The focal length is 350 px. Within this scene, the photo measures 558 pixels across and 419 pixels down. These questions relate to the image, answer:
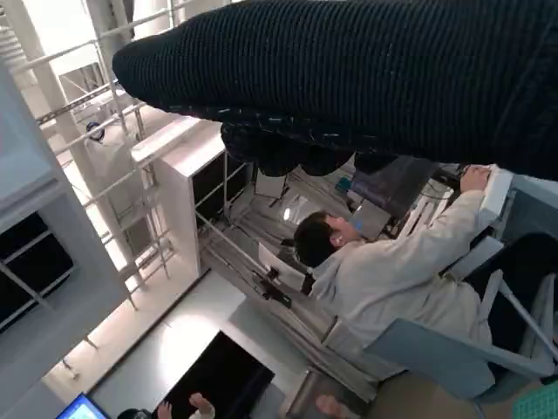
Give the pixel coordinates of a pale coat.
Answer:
(392, 271)

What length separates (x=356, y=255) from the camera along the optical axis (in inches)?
42.21

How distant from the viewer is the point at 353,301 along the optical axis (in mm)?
1074

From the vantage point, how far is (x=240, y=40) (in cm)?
7.4

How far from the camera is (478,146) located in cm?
6.3

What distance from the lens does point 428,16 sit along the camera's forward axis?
60mm

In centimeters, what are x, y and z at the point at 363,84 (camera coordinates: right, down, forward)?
(1.6, -2.3, 6.6)

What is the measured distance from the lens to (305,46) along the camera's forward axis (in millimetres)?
68

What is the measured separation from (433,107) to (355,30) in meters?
0.020

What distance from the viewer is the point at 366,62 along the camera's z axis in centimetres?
6.5

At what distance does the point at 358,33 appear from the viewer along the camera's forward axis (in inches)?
2.55

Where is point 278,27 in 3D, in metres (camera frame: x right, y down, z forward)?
(0.000, -0.036, 0.070)
